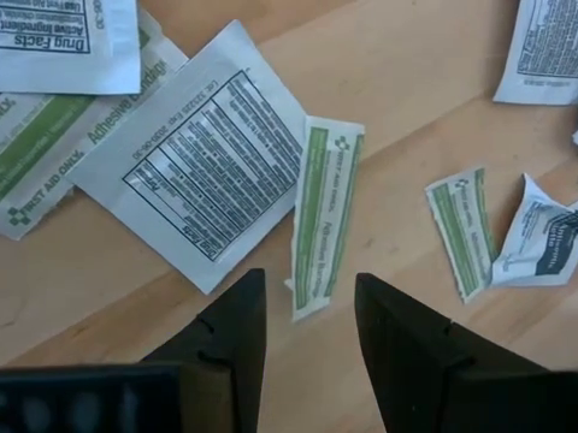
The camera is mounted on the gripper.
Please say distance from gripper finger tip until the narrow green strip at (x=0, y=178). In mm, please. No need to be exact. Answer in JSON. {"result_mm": 81}
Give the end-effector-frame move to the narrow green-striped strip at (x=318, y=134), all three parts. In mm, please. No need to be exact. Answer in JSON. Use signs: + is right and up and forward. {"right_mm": 1, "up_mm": 40, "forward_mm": 19}
